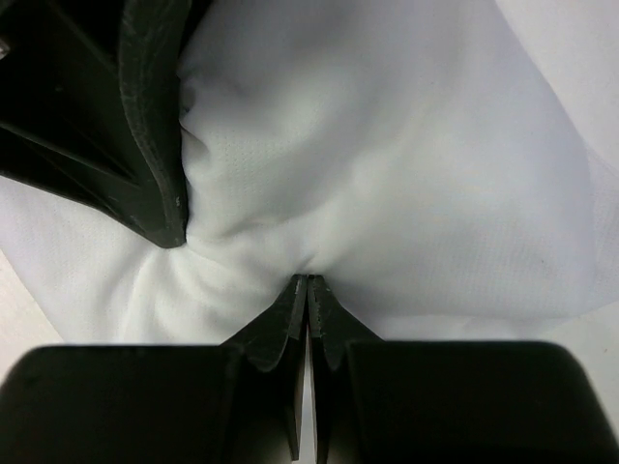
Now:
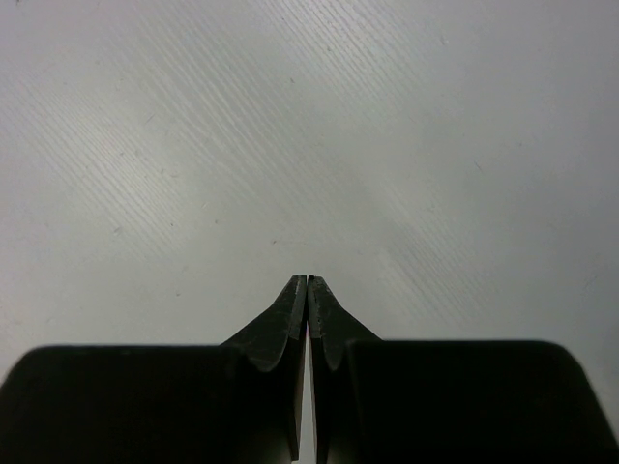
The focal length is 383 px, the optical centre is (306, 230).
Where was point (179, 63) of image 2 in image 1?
hidden
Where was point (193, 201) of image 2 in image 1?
hidden
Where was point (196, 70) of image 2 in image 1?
hidden
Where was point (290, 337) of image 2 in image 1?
on the gripper
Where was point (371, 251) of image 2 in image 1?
hidden
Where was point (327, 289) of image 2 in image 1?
on the gripper
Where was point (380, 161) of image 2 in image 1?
hidden
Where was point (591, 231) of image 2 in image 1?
out of view
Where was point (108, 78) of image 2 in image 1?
hidden
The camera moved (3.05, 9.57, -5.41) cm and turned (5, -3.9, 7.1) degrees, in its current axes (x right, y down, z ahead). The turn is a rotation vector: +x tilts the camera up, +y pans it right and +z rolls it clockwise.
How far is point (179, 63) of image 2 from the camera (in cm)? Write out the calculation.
Same point in image 1: hidden, so can't triangulate
Depth ≈ 21.2 cm
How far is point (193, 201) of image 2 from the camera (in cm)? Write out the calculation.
Same point in image 1: hidden, so can't triangulate
Depth ≈ 22.3 cm
